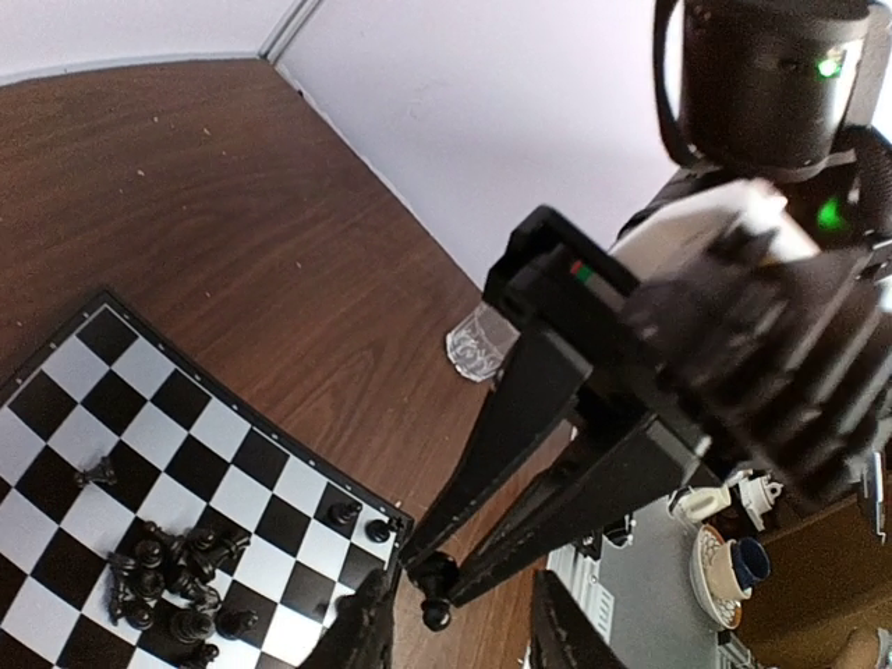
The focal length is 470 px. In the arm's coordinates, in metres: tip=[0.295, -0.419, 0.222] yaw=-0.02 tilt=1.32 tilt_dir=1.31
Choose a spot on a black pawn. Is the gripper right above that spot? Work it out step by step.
Black pawn: pixel (233, 623)
Going straight down, the gripper lands at: (216, 640)
Gap right in the image ≈ 0.006 m
Gap up in the image ≈ 0.012 m
Image right, in the arm's axes = (cos(yaw), sin(yaw)) = (cos(-0.02), sin(-0.02)) = (1.000, -0.020)
Image up, in the arm's axes = (-sin(yaw), cos(yaw)) = (0.020, 1.000)
Move = gap right × image right + gap up × image up = 0.006 × (1.000, -0.020) + 0.012 × (0.020, 1.000) = (0.006, 0.012) m
New position = tip + move = (0.295, -0.419) + (0.006, 0.012) = (0.301, -0.407) m
Distance to move = √(0.006² + 0.012²) = 0.013 m
Lined up (within 0.02 m)? 0.013 < 0.02, so yes
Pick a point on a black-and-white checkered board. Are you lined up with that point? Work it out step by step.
Black-and-white checkered board: pixel (109, 390)
Going straight down, the gripper lands at: (216, 640)
Gap right in the image ≈ -0.106 m
Gap up in the image ≈ 0.110 m
Image right, in the arm's axes = (cos(yaw), sin(yaw)) = (cos(-0.02), sin(-0.02)) = (1.000, -0.020)
Image up, in the arm's axes = (-sin(yaw), cos(yaw)) = (0.020, 1.000)
Move = gap right × image right + gap up × image up = -0.106 × (1.000, -0.020) + 0.110 × (0.020, 1.000) = (-0.104, 0.112) m
New position = tip + move = (0.295, -0.419) + (-0.104, 0.112) = (0.191, -0.307) m
Distance to move = √((-0.104)² + 0.112²) = 0.153 m
Lined up (within 0.02 m)? 0.153 ≥ 0.02, so no
